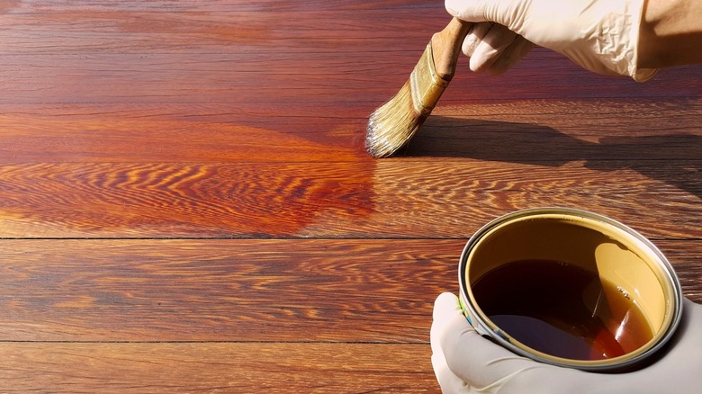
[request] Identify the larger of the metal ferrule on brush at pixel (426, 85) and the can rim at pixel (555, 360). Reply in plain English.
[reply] Larger one: the can rim.
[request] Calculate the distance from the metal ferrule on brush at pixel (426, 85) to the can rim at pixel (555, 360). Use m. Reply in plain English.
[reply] Roughly 0.291m in a straight line.
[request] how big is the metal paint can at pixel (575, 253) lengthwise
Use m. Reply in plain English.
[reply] 0.112m end to end.
